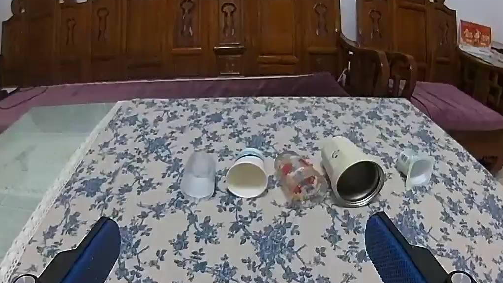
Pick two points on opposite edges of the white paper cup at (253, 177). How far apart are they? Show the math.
True size: about 7.2 cm
Edges: (233, 163), (266, 187)
Size in the image = sqrt((266 - 233)^2 + (187 - 163)^2) = 41 px
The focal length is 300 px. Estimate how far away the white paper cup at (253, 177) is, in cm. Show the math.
Distance from the camera = focal length * true size / size in the image = 300 * 7.2 / 41 = 52.7 cm
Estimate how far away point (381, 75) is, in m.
1.024
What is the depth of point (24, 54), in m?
1.538
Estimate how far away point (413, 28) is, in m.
1.520
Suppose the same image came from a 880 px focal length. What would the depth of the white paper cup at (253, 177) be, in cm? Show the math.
Distance from the camera = focal length * true size / size in the image = 880 * 7.2 / 41 = 154.5 cm
